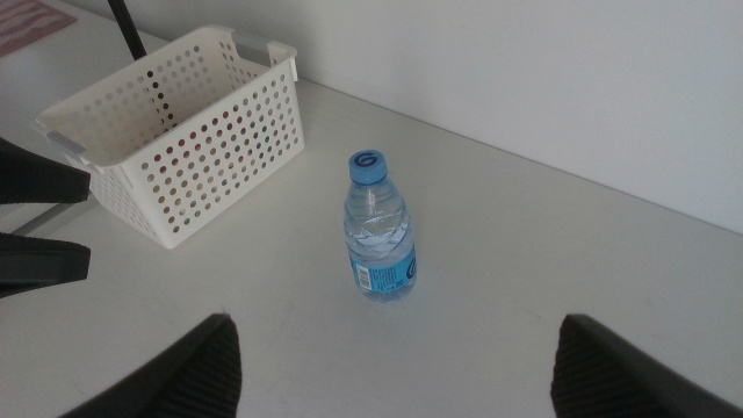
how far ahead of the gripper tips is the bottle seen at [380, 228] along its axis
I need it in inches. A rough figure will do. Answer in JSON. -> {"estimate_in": 13}
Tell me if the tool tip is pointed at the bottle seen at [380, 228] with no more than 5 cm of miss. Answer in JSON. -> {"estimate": false}
